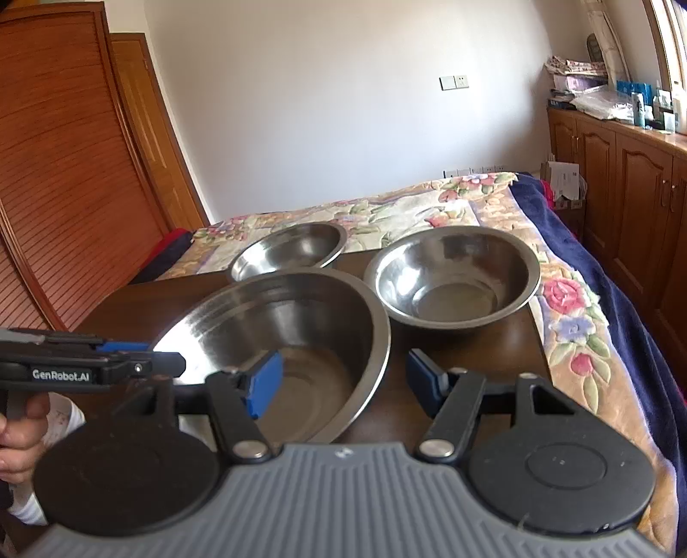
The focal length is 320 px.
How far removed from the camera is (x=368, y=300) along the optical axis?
157 millimetres

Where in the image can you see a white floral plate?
[60, 416]

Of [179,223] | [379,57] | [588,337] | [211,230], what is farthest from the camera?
[179,223]

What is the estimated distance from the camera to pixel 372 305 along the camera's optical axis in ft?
0.504

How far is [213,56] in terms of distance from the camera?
62.65 inches

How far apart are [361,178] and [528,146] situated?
1092mm

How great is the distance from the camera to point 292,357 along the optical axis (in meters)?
0.197

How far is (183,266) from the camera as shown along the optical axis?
109.0 cm

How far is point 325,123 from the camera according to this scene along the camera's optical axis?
70.53 inches

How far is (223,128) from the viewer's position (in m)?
1.891

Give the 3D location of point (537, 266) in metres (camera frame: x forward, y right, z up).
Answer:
(0.195, 0.133, 0.013)

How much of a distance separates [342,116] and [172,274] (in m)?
1.358

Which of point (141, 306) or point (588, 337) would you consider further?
point (588, 337)

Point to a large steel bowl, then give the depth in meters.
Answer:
(279, 335), 0.204 meters

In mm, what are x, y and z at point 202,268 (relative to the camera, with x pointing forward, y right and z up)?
(1072, -522, 58)

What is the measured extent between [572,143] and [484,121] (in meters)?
0.548

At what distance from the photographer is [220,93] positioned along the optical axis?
174.6 centimetres

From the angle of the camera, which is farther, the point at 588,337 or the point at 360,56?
the point at 360,56

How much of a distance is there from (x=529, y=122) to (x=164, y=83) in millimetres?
2501
